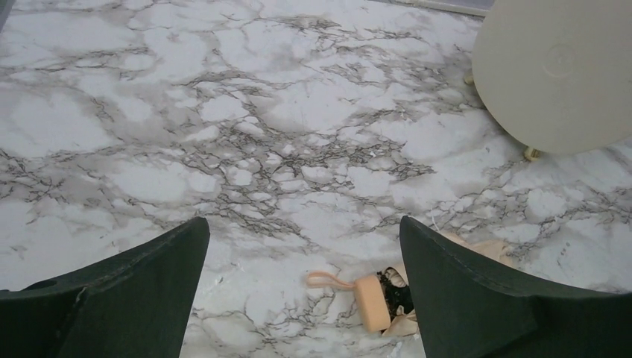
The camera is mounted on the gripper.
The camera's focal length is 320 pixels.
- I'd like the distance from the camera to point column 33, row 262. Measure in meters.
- 0.303 meters
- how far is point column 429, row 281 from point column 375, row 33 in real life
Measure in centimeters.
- 50.5 centimeters
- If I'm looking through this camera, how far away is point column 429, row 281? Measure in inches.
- 4.3 inches
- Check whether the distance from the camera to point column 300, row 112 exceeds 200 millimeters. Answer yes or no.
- yes
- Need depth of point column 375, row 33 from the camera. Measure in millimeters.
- 527 millimeters
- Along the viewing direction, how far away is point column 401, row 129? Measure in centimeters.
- 45.8 centimeters
